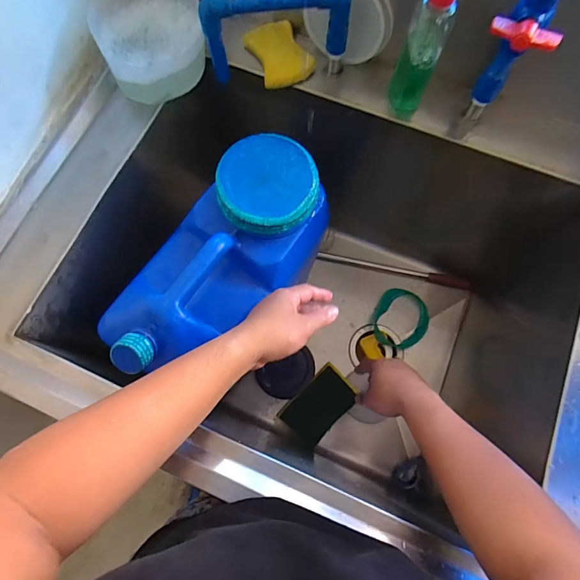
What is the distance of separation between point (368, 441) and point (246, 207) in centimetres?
84.2

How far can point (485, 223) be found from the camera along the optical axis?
86.2cm

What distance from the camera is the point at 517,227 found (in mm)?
793

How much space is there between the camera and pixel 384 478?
0.74m

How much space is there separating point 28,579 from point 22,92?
0.50 metres

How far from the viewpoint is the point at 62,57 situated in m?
0.50

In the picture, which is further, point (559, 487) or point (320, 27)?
point (320, 27)

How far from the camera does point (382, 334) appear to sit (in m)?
0.81

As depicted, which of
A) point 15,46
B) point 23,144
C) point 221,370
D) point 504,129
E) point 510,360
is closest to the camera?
point 221,370

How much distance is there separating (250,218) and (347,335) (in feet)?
1.52

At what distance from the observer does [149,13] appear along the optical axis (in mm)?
520

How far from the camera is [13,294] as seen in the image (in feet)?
1.49

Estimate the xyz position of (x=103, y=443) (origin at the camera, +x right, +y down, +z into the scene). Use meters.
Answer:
(-0.135, 0.111, 0.276)

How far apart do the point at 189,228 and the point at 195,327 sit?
0.14 metres

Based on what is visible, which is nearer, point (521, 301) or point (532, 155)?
point (532, 155)

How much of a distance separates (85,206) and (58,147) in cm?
9.3

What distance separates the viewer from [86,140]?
51.7cm

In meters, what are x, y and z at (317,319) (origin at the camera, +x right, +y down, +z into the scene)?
(0.030, 0.031, 0.410)

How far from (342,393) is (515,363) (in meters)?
0.33

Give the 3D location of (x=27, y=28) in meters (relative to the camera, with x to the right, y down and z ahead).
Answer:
(-0.305, -0.303, 0.444)

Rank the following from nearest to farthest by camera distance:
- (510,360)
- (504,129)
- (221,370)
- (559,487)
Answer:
(221,370) → (559,487) → (504,129) → (510,360)

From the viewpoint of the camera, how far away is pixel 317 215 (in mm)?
504
